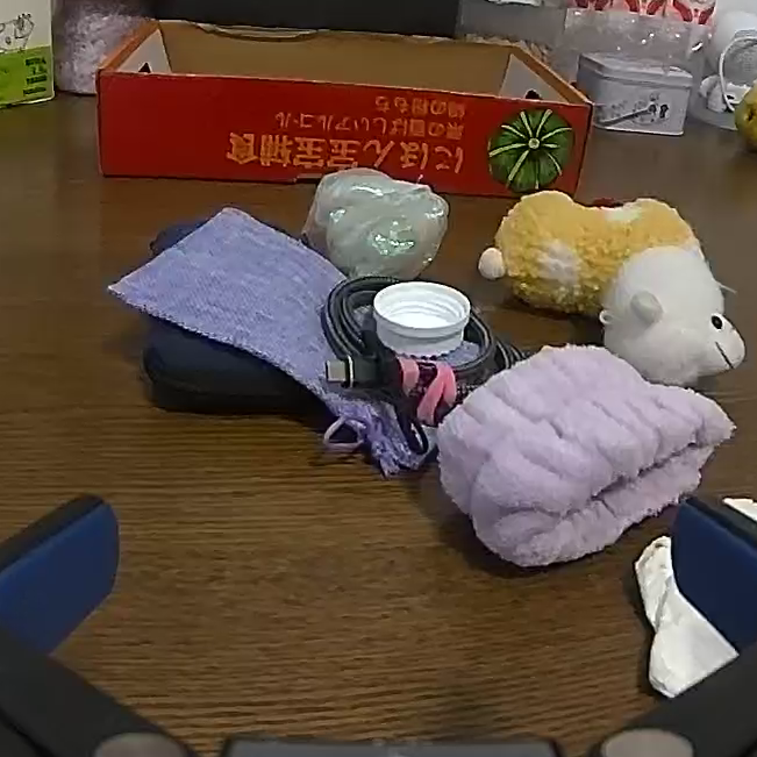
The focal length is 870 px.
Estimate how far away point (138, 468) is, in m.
0.294
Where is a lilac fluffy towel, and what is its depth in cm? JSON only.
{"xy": [564, 450], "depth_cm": 25.2}
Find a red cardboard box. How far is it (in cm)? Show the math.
Location: (190, 99)
Opposite edges: (99, 96), (588, 122)
Size in the image = √((588 - 99)² + (122 - 96)²) = 490 px
Actual size ≈ 32.3 cm
Distance from the camera = focal length × actual size / size in the image = 870 × 32.3 / 490 = 57.3 cm
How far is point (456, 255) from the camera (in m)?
0.492
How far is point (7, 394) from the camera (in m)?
0.323
